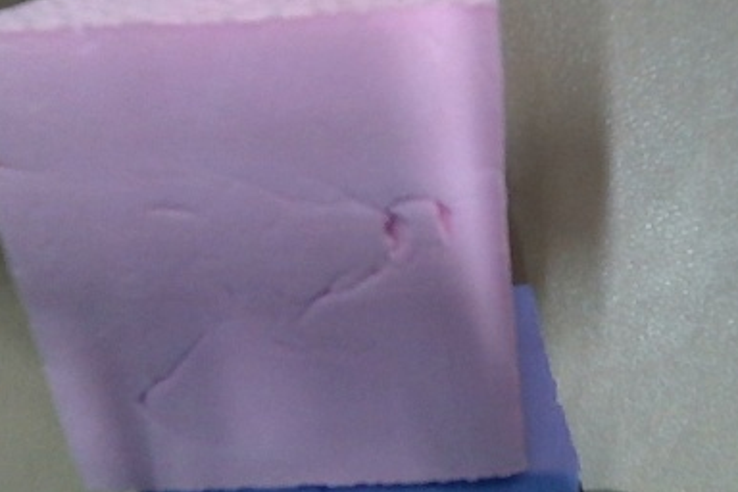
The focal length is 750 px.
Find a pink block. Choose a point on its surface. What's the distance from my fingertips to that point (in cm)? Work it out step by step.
Where the fingertips would meet: pixel (383, 443), depth: about 16.4 cm
Pink block: pixel (239, 158), depth: about 8.8 cm
Forward = object depth - fingertip depth = 8.8 - 16.4 = -7.6 cm
Right of the fingertips: about -1.2 cm
Down from the fingertips: about -6.1 cm
Total distance = sqrt(forward^2 + right^2 + down^2) = sqrt((-7.6)^2 + (-1.2)^2 + (-6.1)^2) = 9.8 cm
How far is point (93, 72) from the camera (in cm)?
8.4
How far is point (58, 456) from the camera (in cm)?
17.9
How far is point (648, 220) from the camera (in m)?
0.152
